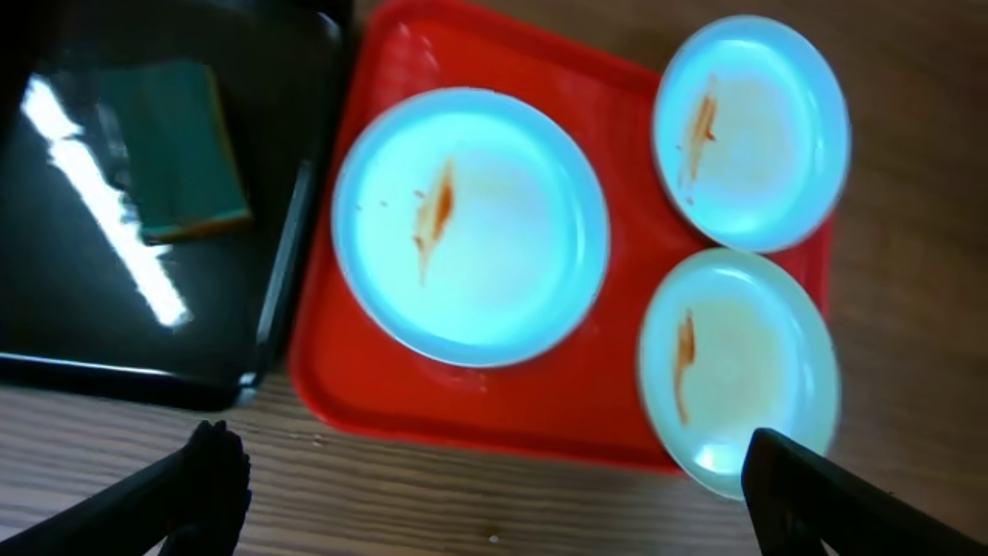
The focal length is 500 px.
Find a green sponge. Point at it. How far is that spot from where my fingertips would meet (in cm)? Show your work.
Where the fingertips would meet: at (489, 456), depth ≈ 9.5 cm
Green sponge: at (159, 94), depth ≈ 27.6 cm
Ahead = object depth − fingertip depth = 27.6 − 9.5 = 18.1 cm
Right of the fingertips ≈ -18.6 cm
Down from the fingertips ≈ -13.6 cm
Total distance = √(ahead² + right² + down²) = √(18.1² + (-18.6)² + (-13.6)²) = 29.3 cm
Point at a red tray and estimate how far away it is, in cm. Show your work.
Position in the image: (550, 408)
Edges: (476, 447), (540, 30)
Apparent span = √((540 − 476)² + (447 − 30)²) = 422 px
Actual span ≈ 30.4 cm
Depth = focal length × actual span ÷ apparent span = 500 × 30.4 ÷ 422 = 36.0 cm
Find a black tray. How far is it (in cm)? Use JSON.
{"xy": [101, 339], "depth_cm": 28.0}
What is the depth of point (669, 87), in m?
0.381
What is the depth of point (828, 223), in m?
0.441
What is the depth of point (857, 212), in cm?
46.6
